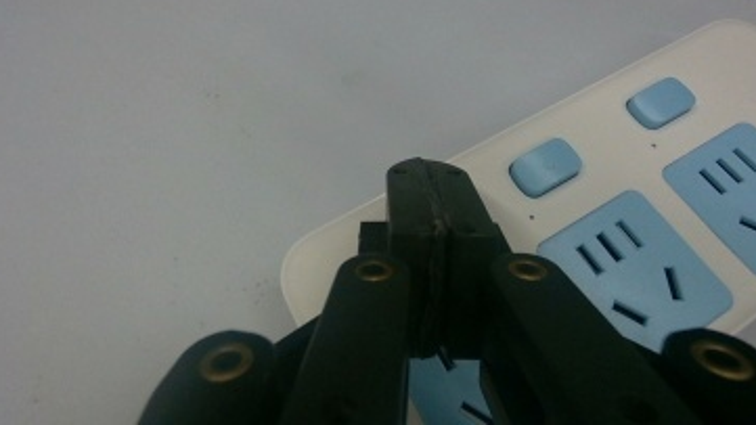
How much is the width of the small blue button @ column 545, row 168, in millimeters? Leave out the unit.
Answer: 12
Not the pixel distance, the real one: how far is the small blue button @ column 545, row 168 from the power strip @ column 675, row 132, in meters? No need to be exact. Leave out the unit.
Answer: 0.04
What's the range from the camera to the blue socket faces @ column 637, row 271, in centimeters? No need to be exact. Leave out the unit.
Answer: 11
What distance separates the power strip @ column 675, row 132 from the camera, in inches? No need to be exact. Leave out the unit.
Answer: 5
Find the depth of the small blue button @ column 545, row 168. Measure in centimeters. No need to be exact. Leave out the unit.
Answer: 12
